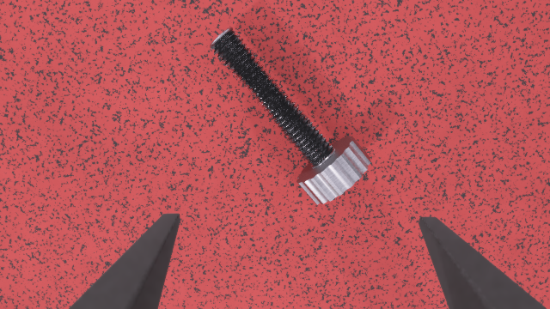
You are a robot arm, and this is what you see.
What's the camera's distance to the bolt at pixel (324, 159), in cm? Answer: Around 27.3 centimetres.
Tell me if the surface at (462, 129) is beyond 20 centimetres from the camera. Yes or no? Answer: Yes
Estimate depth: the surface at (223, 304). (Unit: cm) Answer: It's roughly 32.7 centimetres from the lens.
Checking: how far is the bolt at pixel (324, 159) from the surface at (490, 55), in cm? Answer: It's about 13.9 centimetres.
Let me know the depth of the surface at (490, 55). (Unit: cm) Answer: Estimated at 29.2 centimetres.
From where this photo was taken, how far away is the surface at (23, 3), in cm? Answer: Maybe 28.6 centimetres.
